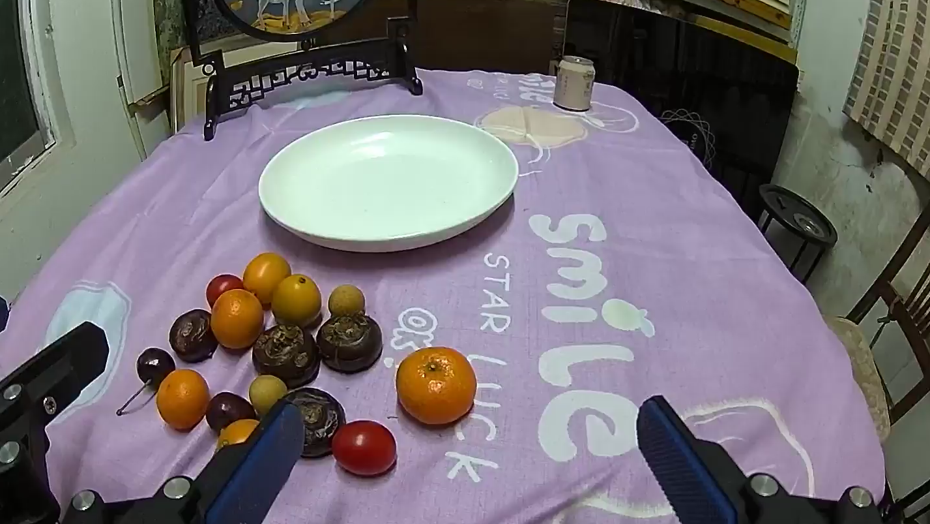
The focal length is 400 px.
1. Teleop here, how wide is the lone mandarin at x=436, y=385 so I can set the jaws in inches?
Roughly 1.7 inches
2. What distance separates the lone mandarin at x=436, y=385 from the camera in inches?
Roughly 8.1 inches
